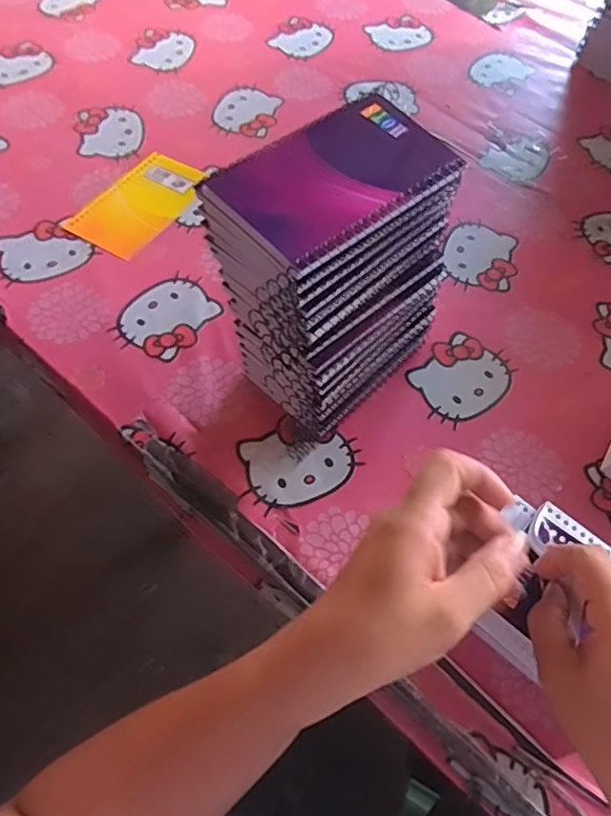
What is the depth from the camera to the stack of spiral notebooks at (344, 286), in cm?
40.2
